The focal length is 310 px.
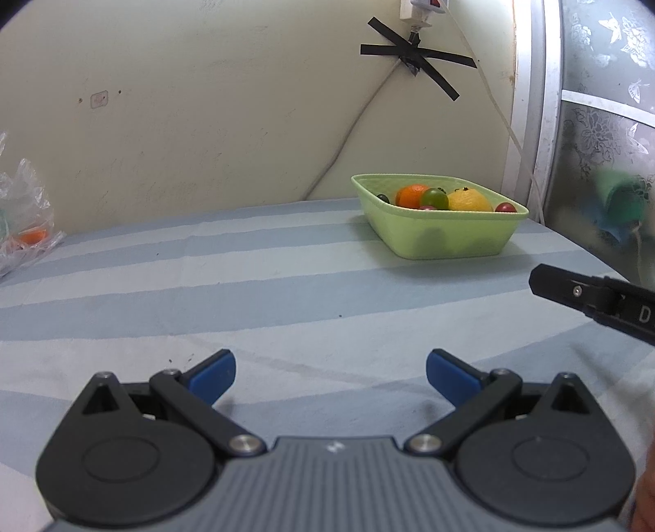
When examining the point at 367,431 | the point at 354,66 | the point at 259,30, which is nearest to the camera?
the point at 367,431

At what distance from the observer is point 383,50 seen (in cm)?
38.8

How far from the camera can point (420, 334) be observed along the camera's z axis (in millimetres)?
199

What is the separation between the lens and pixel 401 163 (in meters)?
0.508

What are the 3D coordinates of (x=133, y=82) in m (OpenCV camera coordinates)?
(-0.309, -0.305, 0.314)

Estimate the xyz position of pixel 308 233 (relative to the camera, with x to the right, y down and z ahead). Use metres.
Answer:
(-0.030, -0.054, 0.346)

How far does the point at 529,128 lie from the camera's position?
475mm

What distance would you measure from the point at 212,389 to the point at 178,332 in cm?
11.2

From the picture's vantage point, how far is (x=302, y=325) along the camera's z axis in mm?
208

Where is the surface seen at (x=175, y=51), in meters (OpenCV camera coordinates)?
(-0.238, -0.344, 0.312)

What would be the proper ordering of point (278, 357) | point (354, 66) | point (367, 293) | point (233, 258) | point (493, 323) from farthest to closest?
1. point (354, 66)
2. point (233, 258)
3. point (367, 293)
4. point (493, 323)
5. point (278, 357)

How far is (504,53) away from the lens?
1.371 feet

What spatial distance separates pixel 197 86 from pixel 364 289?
0.393 m

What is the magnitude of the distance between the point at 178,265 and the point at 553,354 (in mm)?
340

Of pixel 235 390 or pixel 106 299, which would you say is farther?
pixel 106 299

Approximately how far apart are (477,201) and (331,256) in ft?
0.532

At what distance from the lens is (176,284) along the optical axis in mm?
250

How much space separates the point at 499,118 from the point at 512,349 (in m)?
0.541

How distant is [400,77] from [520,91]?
27.6 cm

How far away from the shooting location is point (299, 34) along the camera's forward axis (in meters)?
0.350

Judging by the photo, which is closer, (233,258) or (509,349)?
(509,349)

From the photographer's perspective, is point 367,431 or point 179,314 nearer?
point 367,431

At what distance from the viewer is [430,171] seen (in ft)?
1.734
